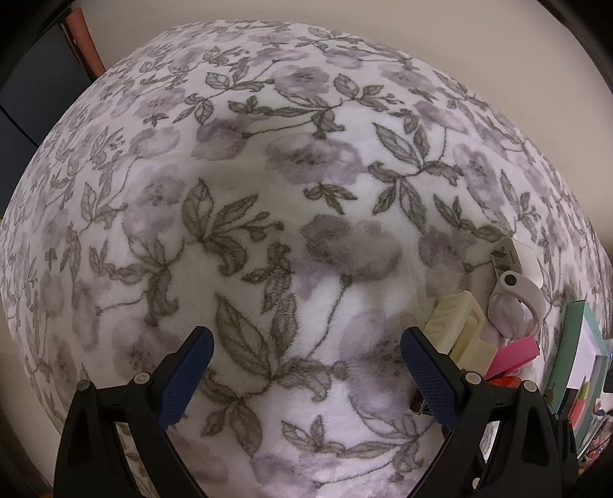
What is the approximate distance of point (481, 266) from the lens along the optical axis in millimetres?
151

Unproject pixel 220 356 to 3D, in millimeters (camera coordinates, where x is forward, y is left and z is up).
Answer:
(132, 53, -58)

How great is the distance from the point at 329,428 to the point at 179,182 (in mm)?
207

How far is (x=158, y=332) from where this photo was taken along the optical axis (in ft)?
0.435

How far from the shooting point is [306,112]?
180 millimetres

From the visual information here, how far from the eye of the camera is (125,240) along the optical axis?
0.147m

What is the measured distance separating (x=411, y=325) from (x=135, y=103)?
38.7cm

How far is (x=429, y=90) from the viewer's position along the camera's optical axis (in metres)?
0.201

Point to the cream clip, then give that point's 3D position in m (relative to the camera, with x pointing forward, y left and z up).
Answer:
[459, 325], at (0.113, -0.089, -0.036)

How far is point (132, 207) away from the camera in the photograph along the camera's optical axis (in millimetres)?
153

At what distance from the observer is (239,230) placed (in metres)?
0.151

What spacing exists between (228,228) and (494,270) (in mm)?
212

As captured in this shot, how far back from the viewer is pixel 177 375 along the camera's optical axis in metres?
0.072

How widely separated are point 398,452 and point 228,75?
1.290 ft

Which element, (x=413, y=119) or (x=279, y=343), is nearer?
(x=279, y=343)

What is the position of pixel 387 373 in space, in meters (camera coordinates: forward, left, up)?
(0.132, -0.052, -0.070)

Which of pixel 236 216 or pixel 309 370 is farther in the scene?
pixel 236 216
